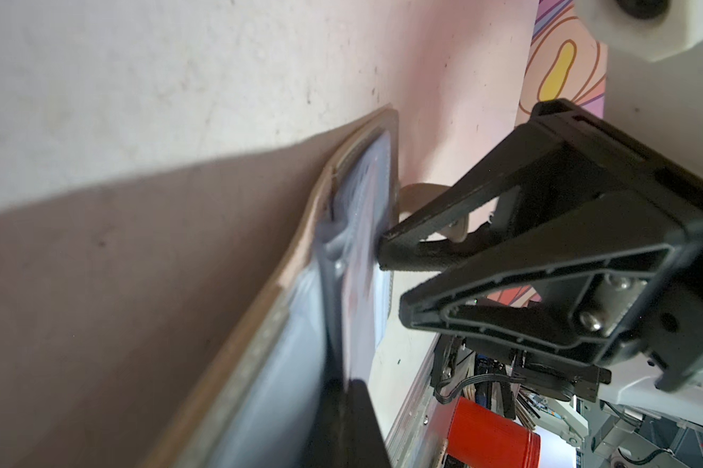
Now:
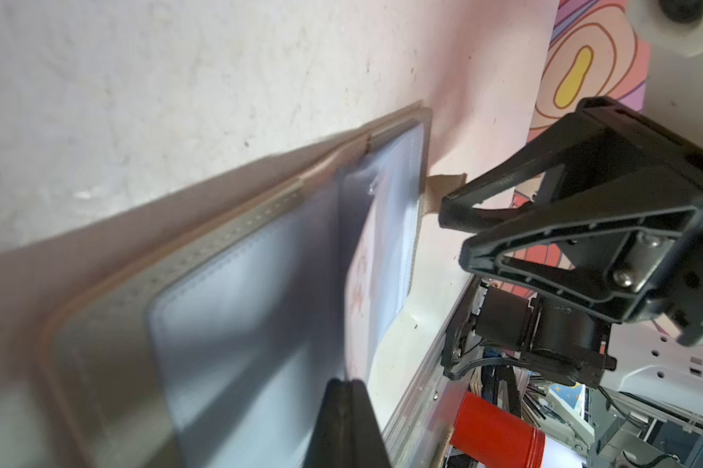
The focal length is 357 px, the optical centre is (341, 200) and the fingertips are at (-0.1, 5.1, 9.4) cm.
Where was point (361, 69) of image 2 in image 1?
[299, 100]
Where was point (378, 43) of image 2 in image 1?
[323, 65]
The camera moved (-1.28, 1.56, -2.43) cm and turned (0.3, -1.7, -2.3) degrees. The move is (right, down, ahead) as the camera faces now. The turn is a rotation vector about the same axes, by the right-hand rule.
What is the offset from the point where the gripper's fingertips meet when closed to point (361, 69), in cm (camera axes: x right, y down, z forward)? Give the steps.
Same point in image 1: (299, 100)
Lens distortion: small
Corrected for the turn = (299, 100) rotated by (-0.3, 1.7, 2.3) degrees = (314, 101)
Parallax in x = 314 - 361 = -47 px
Pixels from centre = 314 - 341 = -27 px
Depth = (focal length × move right - pixels from centre × move ahead) / parallax = (357 × (-1.28) - (-27) × (-2.43)) / (-47) = (-456.96 - 65.61) / (-47) = -522.57 / (-47) = 11.1 cm
Right of the camera ≈ 0.6 cm
Down from the camera ≈ -3.8 cm
From the fingertips = (right, down, depth) - fingertips = (0.6, -3.8, 11.1) - (-0.1, 5.1, 9.4) = (0.7, -8.9, 1.7) cm
Between the fingers? no
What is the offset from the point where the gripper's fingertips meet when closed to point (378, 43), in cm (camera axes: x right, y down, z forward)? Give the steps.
Same point in image 1: (323, 65)
Lens distortion: small
Corrected for the turn = (323, 65) rotated by (-0.3, 1.7, 2.3) degrees = (339, 67)
Parallax in x = 339 - 378 = -39 px
Pixels from centre = 339 - 341 = -2 px
Depth = (focal length × move right - pixels from centre × move ahead) / parallax = (357 × (-1.28) - (-2) × (-2.43)) / (-39) = (-456.96 - 4.86) / (-39) = -461.82 / (-39) = 11.8 cm
Right of the camera ≈ 1.2 cm
Down from the camera ≈ -4.9 cm
From the fingertips = (right, down, depth) - fingertips = (1.2, -4.9, 11.8) - (-0.1, 5.1, 9.4) = (1.3, -10.0, 2.4) cm
Between the fingers? no
